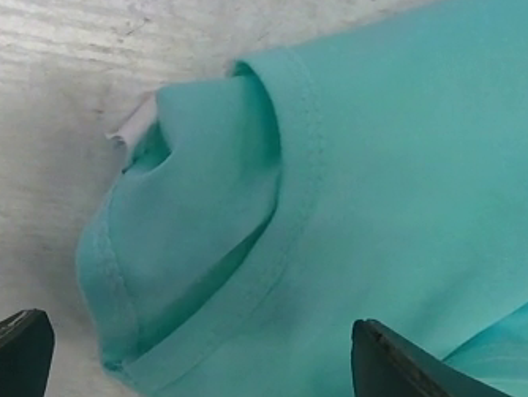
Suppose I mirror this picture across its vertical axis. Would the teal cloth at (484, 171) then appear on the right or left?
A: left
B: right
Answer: A
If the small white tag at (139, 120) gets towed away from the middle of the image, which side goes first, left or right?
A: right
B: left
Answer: B
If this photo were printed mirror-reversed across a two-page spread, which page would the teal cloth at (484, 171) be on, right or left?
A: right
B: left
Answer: B
